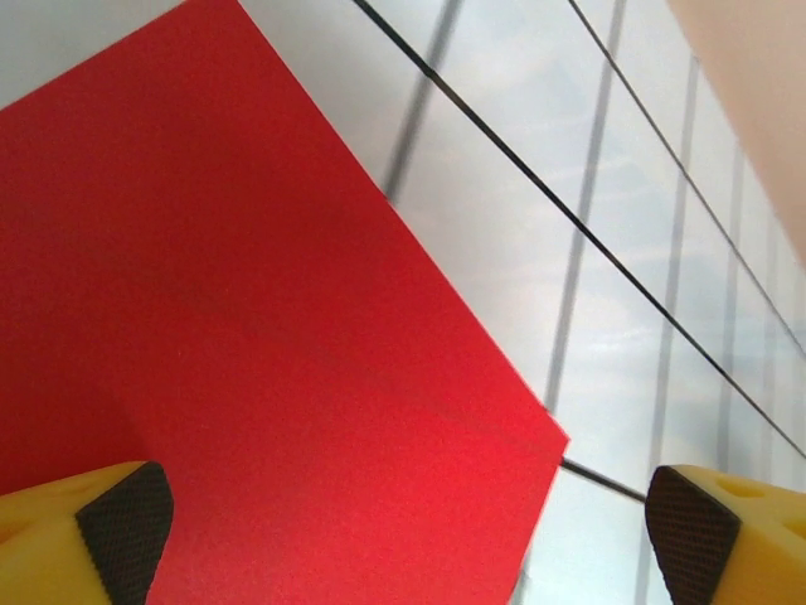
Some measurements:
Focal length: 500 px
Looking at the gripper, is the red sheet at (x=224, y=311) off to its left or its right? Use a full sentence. Relative to the end effector, the red sheet falls on the left.
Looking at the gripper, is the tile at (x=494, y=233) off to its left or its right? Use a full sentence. Relative to the end effector, the tile at (x=494, y=233) falls on the right.
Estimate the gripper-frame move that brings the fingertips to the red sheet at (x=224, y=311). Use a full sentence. The fingertips will meet the red sheet at (x=224, y=311) after a gripper-frame move of 4.1 cm to the left, 2.1 cm up and 3.0 cm forward.
